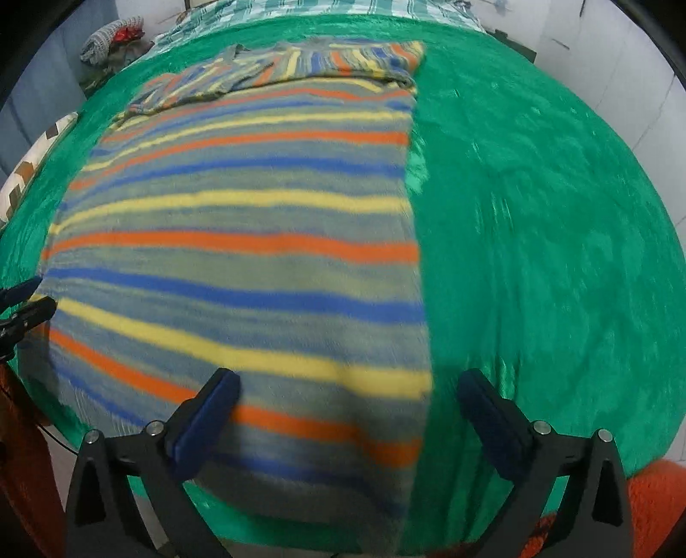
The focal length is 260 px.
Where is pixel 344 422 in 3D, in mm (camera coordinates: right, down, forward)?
(-1, 52, 97)

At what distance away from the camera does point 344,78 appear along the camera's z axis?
20.2cm

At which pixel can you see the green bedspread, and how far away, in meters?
(535, 214), 0.144 meters

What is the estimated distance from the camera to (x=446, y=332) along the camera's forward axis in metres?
0.12

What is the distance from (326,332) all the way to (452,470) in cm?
8.5

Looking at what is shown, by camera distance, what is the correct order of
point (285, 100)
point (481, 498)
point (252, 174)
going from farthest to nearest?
point (285, 100) → point (252, 174) → point (481, 498)

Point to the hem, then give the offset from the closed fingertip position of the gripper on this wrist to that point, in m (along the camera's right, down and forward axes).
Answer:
(307, 510), offset (-0.018, 0.056, -0.047)

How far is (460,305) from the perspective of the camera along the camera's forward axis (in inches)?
4.73

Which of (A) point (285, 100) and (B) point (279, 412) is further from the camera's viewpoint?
(A) point (285, 100)

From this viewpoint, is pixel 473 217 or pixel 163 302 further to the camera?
pixel 473 217

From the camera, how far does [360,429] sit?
0.315 ft

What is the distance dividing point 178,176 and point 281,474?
0.19m

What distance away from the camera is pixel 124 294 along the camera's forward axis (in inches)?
4.48

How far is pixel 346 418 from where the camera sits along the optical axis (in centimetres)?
9.8

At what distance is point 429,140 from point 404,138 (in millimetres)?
25

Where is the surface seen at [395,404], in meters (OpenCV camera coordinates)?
(0.020, 0.046, 0.100)

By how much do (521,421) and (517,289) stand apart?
0.08 metres

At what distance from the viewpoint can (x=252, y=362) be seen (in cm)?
10.5

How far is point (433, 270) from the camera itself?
0.415ft
